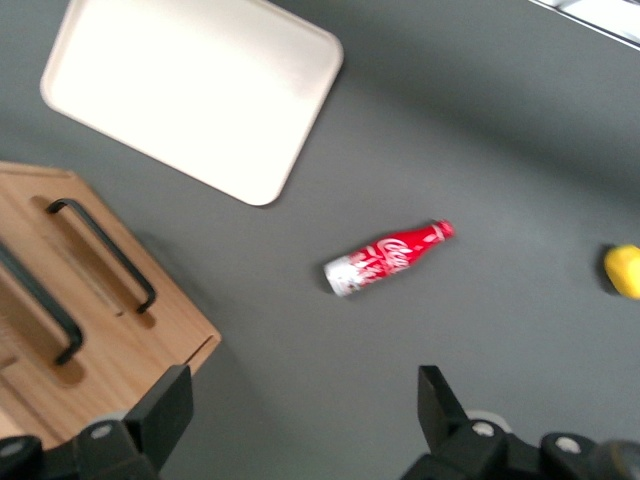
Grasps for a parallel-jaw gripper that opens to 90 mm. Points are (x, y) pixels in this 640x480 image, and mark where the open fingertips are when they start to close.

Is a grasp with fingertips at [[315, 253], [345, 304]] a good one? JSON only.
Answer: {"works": false, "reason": "off_balance"}

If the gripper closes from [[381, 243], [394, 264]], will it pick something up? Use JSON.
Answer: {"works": false, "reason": "too_narrow"}

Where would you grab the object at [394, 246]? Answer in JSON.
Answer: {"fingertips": [[379, 231], [398, 275]]}

